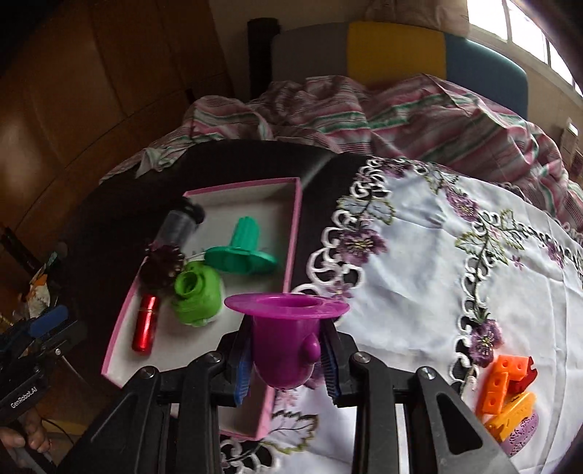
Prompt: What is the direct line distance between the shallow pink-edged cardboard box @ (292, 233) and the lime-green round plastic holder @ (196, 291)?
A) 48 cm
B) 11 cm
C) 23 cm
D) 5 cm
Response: B

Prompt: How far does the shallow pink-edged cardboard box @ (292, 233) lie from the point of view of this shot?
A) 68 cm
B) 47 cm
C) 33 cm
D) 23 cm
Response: D

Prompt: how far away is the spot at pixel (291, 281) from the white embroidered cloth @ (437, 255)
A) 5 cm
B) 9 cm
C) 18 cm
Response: C

